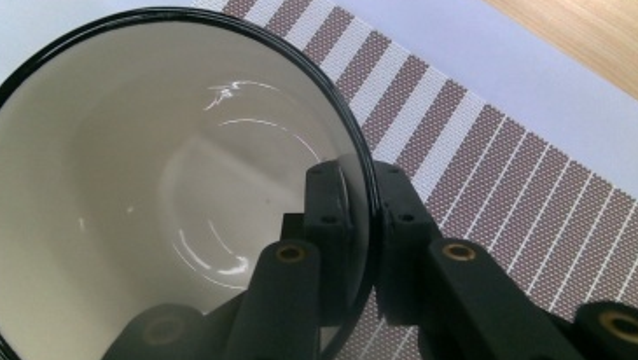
> i need the depth for the spot at x=635, y=107
(in mm) Leave out the unit.
194
> What's the camera depth reading for the spot at x=607, y=4 (mm)? Leave out the unit.
225
> how far away is the spot at x=532, y=264 from the camera in this shot
(in mm) Leave out the unit.
181
> For this image, determine the depth of the spot at x=271, y=2. (in mm) Leave out the unit.
190
> Camera-to-spot at x=380, y=37 range (mm)? Leave out the unit.
191
> In three-dimensional space, how far apart are the spot at x=544, y=137 and the spot at x=271, y=2 (mm)? Leave out the unit.
154
